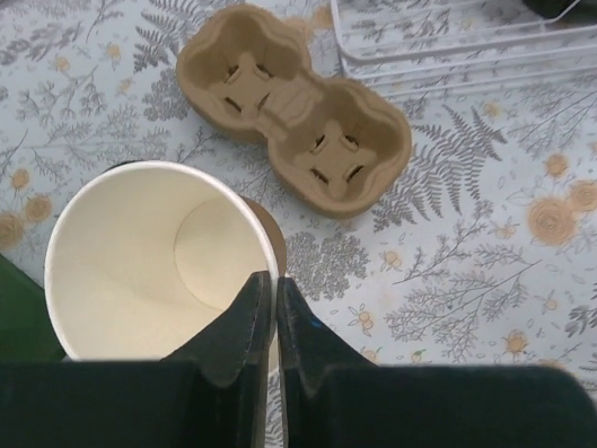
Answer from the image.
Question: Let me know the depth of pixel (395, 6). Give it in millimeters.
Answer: 468 millimeters

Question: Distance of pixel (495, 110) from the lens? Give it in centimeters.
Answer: 44.4 centimeters

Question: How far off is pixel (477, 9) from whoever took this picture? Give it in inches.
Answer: 18.3 inches

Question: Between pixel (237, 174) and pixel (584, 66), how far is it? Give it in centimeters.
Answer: 36.0 centimeters

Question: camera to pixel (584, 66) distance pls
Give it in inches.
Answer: 17.7 inches

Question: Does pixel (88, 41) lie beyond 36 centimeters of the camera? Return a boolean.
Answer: True

